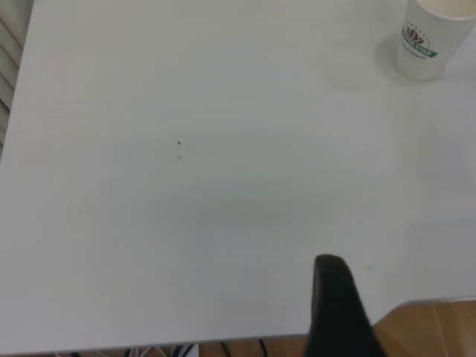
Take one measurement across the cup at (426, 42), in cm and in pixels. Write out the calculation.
Physical size: about 6.3 cm
Opposite edges: (401, 36), (456, 49)
Apparent size = sqrt((456 - 401)^2 + (49 - 36)^2) = 57 px
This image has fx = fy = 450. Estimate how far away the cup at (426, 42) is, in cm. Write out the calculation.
Depth = focal length * physical size / apparent size = 450 * 6.3 / 57 = 49.7 cm
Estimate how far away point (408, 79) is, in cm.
58.7
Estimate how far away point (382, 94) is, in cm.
57.9
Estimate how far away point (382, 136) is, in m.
0.55
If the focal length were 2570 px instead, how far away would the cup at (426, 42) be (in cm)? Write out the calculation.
Depth = focal length * physical size / apparent size = 2570 * 6.3 / 57 = 284.1 cm
